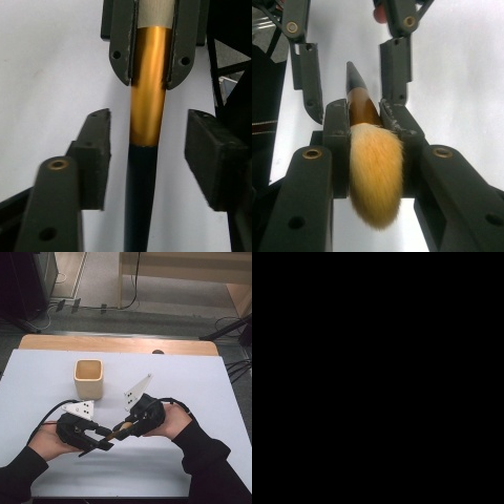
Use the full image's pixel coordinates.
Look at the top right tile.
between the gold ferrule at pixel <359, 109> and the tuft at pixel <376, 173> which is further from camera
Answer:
gold ferrule
